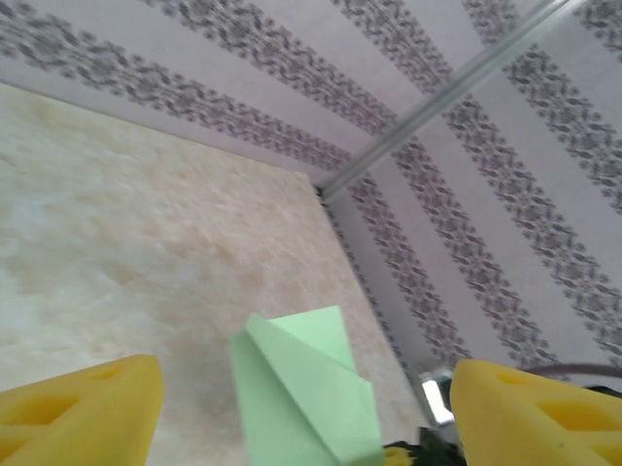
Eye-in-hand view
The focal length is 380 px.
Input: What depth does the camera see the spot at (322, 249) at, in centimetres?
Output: Approximately 76.5 cm
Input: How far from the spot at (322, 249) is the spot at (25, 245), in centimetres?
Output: Approximately 50.5 cm
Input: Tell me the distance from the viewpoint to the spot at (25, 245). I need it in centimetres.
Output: Approximately 35.8 cm
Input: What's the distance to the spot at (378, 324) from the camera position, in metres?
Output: Approximately 0.766 m
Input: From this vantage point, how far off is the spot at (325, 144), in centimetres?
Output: Approximately 80.7 cm
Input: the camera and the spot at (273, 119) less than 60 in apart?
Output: Yes
